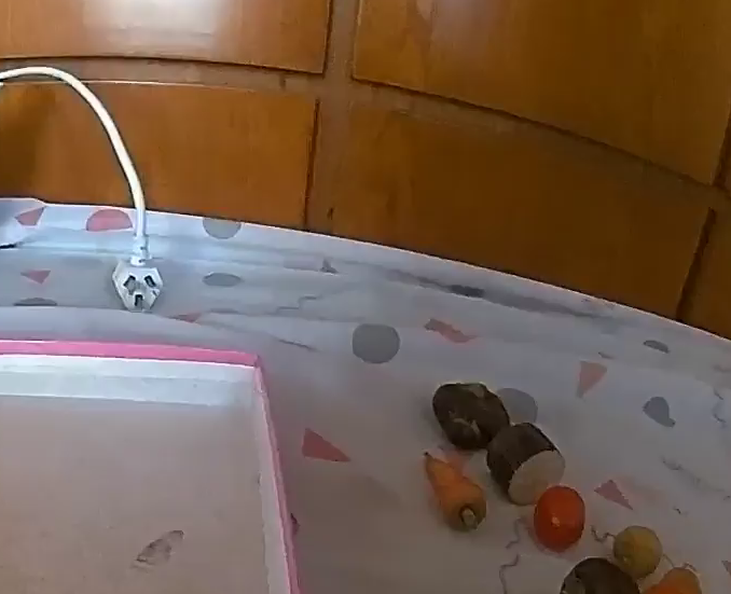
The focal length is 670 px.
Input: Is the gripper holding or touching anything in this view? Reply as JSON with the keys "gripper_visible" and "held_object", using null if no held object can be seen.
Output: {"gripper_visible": false, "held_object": null}
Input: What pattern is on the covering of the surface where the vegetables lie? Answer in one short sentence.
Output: It is pale with scattered pink triangles, grey rounded shapes and thin squiggly lines.
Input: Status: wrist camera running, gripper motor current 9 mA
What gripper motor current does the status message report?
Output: 9 mA
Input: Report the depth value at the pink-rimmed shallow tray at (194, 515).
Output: About 247 mm.
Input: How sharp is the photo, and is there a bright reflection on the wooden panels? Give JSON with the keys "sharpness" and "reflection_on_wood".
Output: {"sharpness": "somewhat soft", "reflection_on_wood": true}
